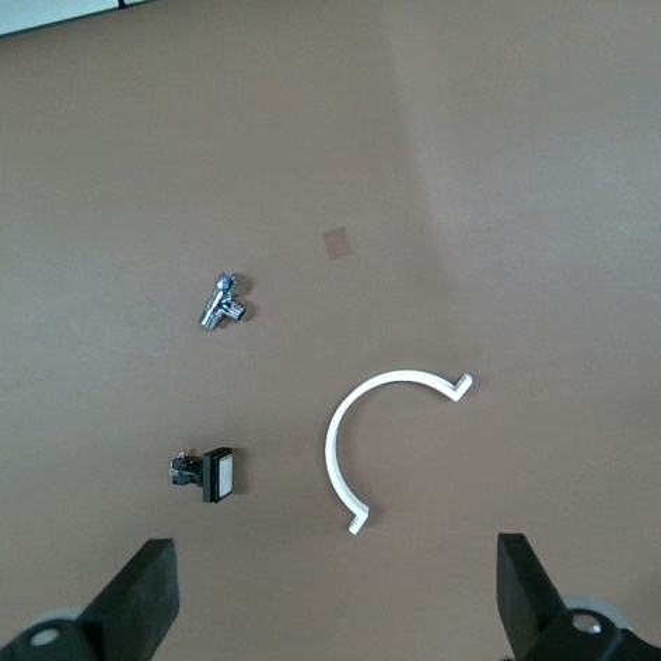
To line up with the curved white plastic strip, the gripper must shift right.
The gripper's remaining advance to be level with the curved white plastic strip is 37.4 centimeters.
